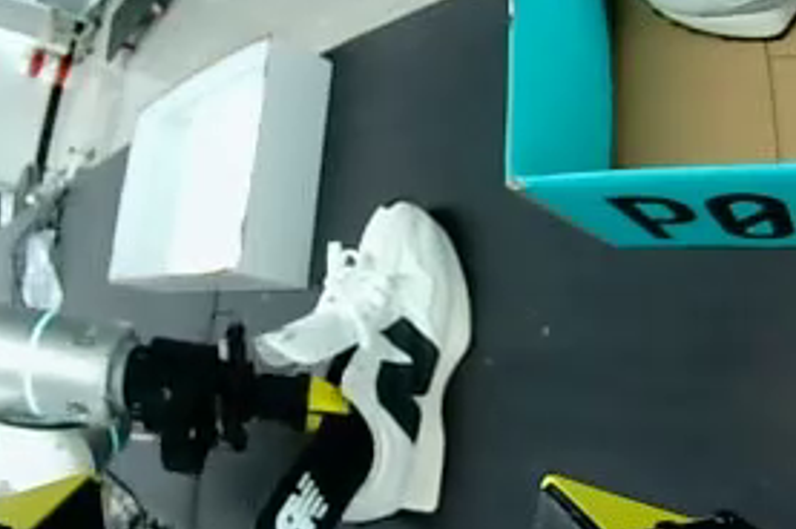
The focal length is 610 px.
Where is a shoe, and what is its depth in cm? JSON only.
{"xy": [392, 311], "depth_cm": 51.2}
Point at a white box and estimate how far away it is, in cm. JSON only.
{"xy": [219, 191], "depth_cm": 88.9}
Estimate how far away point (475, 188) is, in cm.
54.8
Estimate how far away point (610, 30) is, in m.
0.45
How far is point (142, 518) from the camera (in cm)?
230.6
